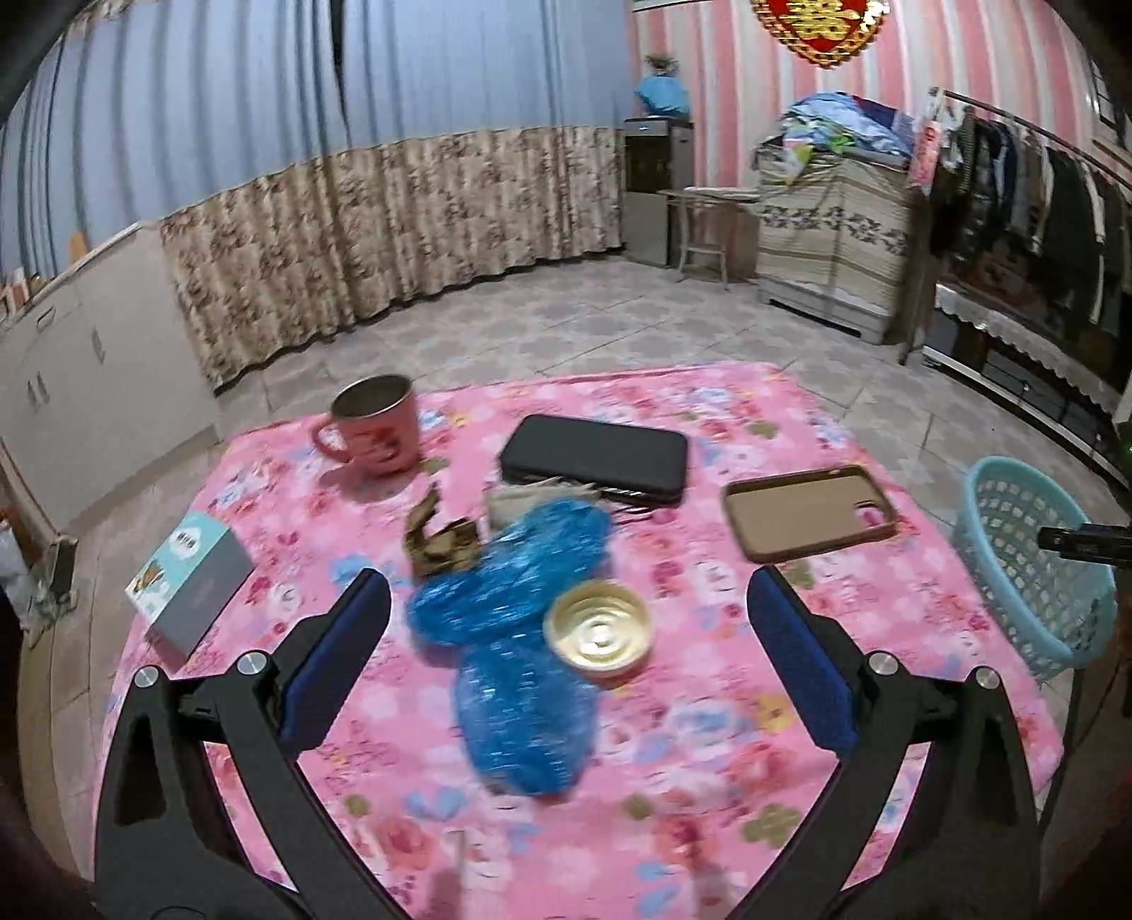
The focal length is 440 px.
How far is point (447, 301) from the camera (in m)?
2.298
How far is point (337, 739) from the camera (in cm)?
18.4
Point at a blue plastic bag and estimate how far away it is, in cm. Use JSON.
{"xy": [517, 637], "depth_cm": 22.9}
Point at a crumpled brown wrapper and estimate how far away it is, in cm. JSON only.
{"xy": [436, 538], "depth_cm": 27.9}
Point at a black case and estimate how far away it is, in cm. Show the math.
Location: (595, 457)
Endpoints: (502, 448), (687, 474)
Apparent size = sqrt((687 - 502)^2 + (474 - 448)^2) = 187 px
True size: about 15.4 cm
Depth = focal length * true size / apparent size = 440 * 15.4 / 187 = 36.2 cm
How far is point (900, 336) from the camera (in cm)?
170.5
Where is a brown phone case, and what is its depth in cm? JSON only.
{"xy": [811, 510], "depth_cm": 30.6}
